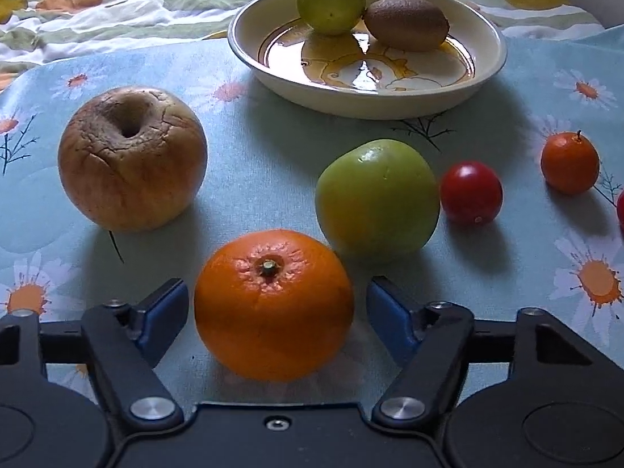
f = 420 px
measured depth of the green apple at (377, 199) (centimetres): 16.3
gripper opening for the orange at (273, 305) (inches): 2.1
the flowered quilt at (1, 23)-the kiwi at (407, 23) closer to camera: kiwi
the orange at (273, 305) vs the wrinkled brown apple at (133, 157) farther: wrinkled brown apple
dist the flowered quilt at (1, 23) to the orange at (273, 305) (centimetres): 120.7
